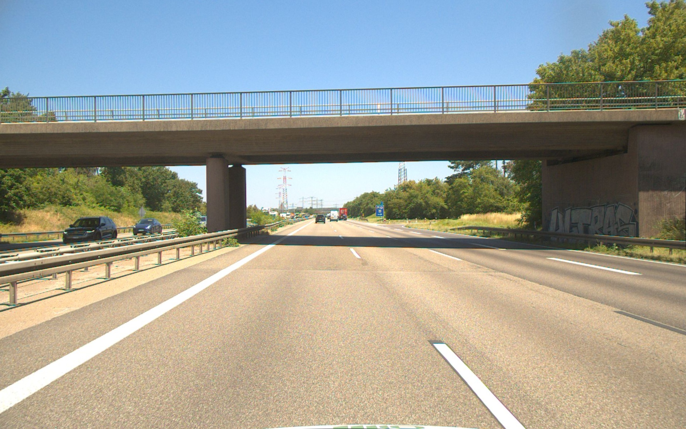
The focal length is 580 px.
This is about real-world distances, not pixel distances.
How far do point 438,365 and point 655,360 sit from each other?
2471 millimetres

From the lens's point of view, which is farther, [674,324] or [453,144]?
[453,144]

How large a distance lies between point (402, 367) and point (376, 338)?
5.00 ft

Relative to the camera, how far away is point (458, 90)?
92.3ft

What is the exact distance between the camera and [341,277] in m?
14.5

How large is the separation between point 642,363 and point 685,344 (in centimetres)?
151

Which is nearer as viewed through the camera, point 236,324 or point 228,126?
point 236,324

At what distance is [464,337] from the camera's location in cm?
741

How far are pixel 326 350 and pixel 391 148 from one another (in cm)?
2408

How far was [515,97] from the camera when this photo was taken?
27.9 metres

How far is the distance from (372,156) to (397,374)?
32.4m

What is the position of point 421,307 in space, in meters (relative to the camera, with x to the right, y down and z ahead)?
(1.23, 1.57, 9.81)

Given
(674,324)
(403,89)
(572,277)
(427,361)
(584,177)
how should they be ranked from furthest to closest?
(584,177) → (403,89) → (572,277) → (674,324) → (427,361)

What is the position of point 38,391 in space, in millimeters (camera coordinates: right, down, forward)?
(-2630, 1461, 4887)

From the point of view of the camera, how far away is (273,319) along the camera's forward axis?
8504 millimetres

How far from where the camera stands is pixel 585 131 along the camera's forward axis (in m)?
29.3

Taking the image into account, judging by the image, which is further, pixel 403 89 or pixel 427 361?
pixel 403 89

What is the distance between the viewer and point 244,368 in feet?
19.2

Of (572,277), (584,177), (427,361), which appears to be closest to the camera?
(427,361)

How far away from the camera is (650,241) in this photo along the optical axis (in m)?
23.7

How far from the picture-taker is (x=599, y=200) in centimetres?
3193

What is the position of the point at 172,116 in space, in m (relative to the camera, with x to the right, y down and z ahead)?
(-9.84, -5.03, 32.25)

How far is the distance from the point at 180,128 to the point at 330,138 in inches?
300
